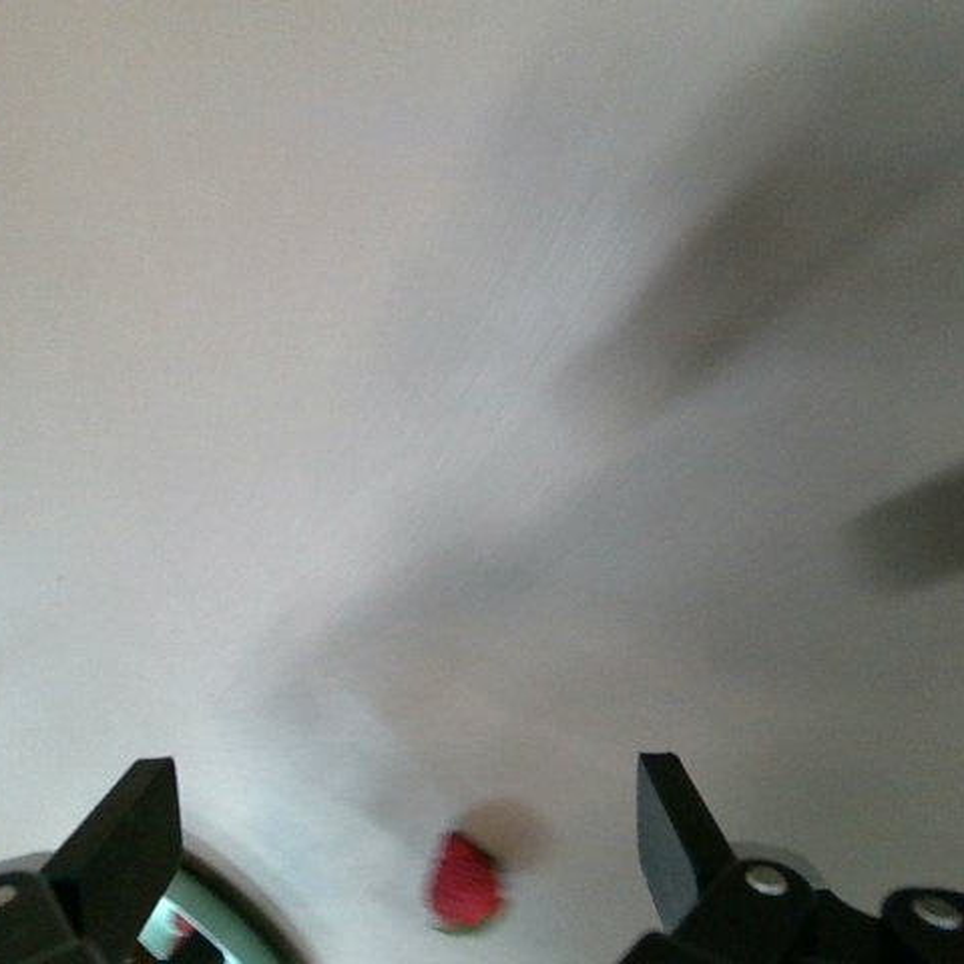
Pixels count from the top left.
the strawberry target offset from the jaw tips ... Right 13mm / down 122mm / forward 135mm
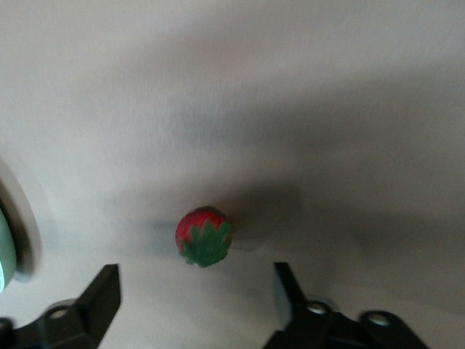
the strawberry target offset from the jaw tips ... Right 3mm / up 21mm / forward 4mm
